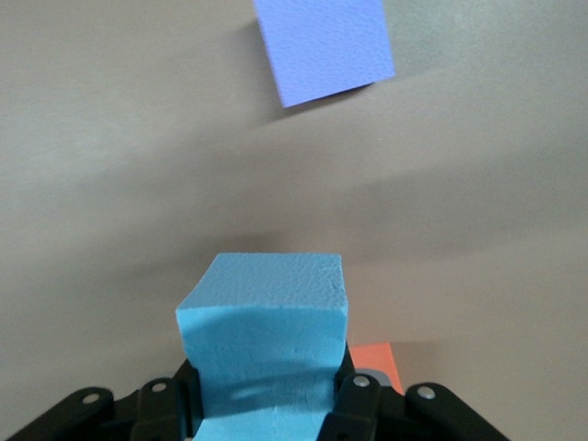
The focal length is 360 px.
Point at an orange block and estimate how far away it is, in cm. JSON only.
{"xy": [378, 361], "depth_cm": 29.2}
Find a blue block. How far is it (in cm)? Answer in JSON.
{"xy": [264, 348], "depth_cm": 11.8}
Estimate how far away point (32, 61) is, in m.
0.247
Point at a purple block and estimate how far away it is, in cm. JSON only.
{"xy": [323, 43], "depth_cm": 17.7}
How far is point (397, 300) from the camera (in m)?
0.295
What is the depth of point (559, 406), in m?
0.322
